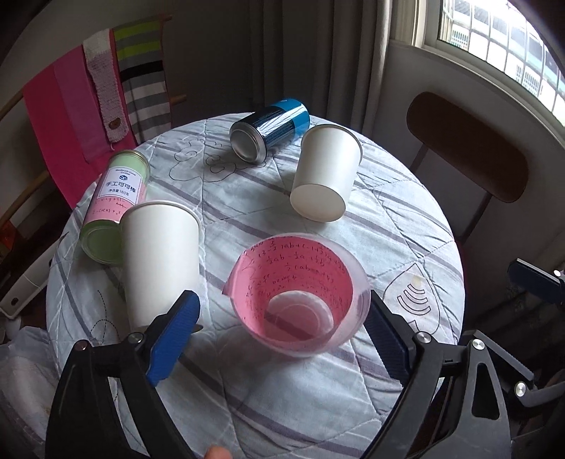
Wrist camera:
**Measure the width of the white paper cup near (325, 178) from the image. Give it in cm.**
5.8

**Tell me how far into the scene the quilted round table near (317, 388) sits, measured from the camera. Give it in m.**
0.120

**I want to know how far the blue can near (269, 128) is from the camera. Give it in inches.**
9.8

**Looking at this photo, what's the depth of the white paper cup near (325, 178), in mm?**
179

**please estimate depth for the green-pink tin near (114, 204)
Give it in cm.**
15.8

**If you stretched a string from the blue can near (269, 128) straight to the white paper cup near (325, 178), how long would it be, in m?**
0.120

